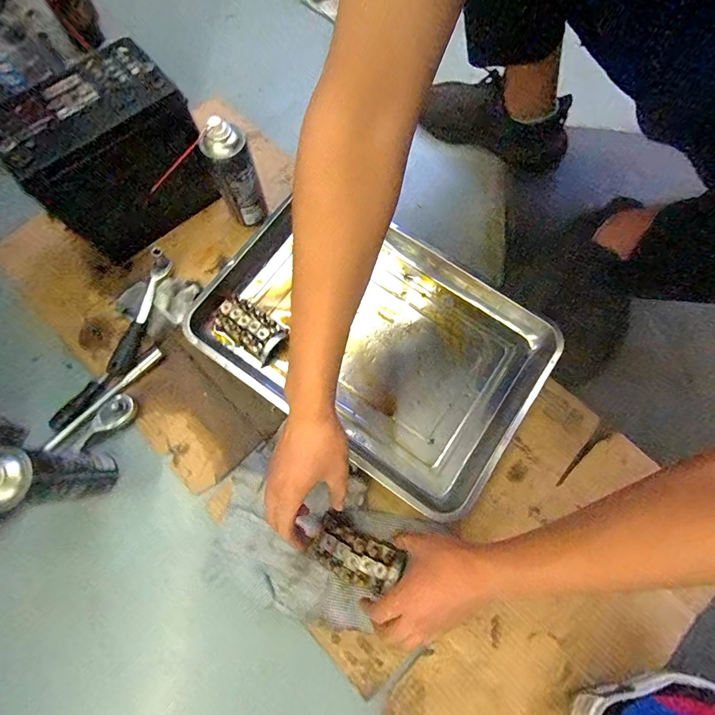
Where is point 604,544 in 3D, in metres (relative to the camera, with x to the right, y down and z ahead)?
(0.204, 0.154, 0.312)

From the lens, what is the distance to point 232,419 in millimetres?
567

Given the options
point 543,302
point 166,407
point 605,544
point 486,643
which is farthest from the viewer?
point 543,302

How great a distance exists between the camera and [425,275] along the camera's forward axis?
630 millimetres

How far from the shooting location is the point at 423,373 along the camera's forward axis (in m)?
0.59

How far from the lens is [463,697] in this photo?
1.533 ft

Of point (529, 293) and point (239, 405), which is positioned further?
point (529, 293)

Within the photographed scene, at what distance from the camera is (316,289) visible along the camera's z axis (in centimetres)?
33.5

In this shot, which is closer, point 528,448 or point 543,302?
point 528,448

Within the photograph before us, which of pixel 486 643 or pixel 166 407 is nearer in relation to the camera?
pixel 486 643

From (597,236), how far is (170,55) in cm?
83.0

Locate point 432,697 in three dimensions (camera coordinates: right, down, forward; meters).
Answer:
(0.093, 0.421, 0.469)

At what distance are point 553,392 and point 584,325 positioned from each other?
0.13 m

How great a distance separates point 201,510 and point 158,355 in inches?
9.41

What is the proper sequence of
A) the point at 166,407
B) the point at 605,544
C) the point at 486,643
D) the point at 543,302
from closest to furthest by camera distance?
the point at 605,544 → the point at 486,643 → the point at 166,407 → the point at 543,302

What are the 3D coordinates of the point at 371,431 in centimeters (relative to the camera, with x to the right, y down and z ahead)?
(2.1, 11.0, 56.0)

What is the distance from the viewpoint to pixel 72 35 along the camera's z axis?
707 mm

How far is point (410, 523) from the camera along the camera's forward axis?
1.677 feet

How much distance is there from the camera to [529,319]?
588mm

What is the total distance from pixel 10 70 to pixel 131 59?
0.34 metres

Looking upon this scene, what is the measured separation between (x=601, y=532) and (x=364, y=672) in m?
0.36

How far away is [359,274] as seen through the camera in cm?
34.3

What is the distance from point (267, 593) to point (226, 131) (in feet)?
1.99
